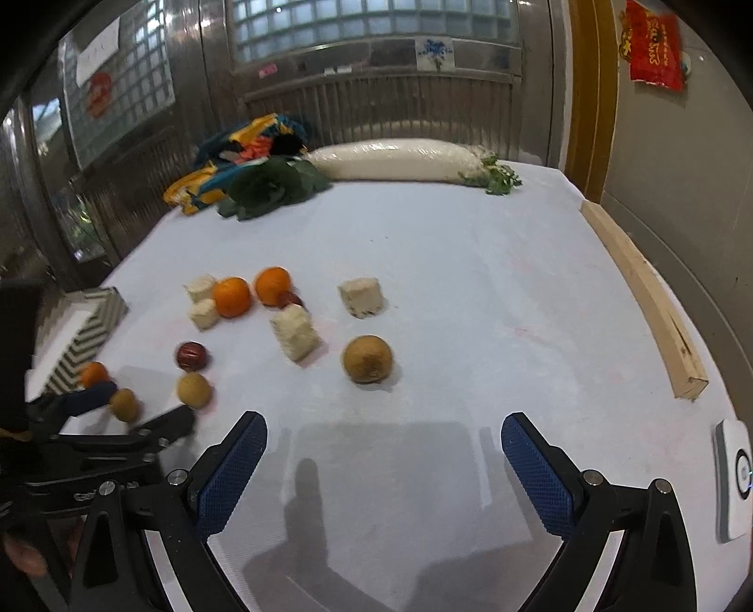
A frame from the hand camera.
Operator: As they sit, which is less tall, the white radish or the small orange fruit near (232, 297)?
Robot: The small orange fruit
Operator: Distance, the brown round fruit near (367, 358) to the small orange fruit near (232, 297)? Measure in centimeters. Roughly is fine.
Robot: 13cm
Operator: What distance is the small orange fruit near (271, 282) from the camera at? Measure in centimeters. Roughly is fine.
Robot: 21cm
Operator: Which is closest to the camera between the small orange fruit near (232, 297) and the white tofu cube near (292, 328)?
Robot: The white tofu cube
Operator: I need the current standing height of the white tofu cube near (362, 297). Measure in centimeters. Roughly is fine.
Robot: 2cm
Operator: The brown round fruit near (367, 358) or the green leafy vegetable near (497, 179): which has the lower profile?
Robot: The brown round fruit
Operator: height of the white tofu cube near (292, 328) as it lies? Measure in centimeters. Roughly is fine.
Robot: 3cm
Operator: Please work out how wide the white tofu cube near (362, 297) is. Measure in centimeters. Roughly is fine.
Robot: 3cm
